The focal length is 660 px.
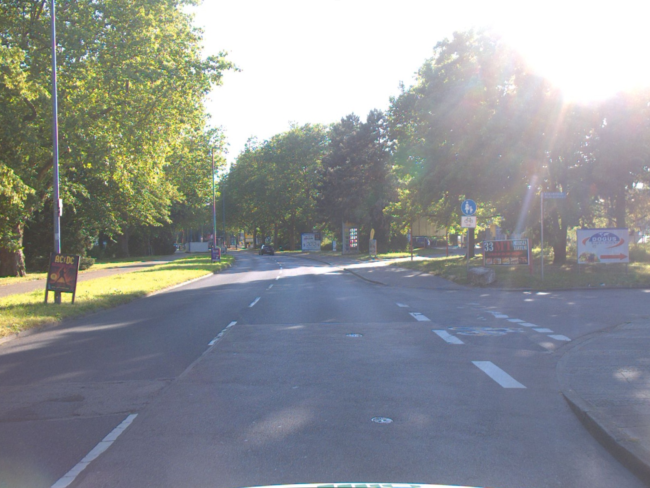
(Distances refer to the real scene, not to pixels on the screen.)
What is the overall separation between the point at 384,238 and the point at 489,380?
57767 millimetres

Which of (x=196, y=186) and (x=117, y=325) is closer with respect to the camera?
(x=117, y=325)

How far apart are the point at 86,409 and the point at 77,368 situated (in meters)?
2.56

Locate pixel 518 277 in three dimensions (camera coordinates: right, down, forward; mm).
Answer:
(6981, 1136, 23584)

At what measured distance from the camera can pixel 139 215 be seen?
49.7 metres

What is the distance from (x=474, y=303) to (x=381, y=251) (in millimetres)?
48954

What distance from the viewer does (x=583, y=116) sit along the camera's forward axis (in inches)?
1034

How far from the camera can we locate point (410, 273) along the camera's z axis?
29463 mm

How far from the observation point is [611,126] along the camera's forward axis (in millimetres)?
26571

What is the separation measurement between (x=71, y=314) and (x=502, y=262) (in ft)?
52.2

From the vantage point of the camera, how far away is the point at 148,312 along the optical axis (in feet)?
53.1

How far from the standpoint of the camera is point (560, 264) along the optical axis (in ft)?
98.5

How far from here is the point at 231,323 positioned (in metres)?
12.9

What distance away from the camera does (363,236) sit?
7131 cm

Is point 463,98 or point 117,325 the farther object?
point 463,98

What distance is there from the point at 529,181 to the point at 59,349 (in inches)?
1030

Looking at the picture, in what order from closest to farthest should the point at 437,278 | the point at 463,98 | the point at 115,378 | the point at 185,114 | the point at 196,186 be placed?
the point at 115,378 → the point at 437,278 → the point at 463,98 → the point at 185,114 → the point at 196,186

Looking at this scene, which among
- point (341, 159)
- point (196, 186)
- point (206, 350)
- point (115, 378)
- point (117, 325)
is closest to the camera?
point (115, 378)

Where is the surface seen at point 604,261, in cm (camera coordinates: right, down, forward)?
(1049, 63, 2447)

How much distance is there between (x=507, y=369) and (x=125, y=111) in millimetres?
30016

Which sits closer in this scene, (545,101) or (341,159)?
(545,101)

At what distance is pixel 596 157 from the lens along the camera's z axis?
26.9 metres

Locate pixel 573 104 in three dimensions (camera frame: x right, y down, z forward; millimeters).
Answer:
(10049, -5357, 26305)
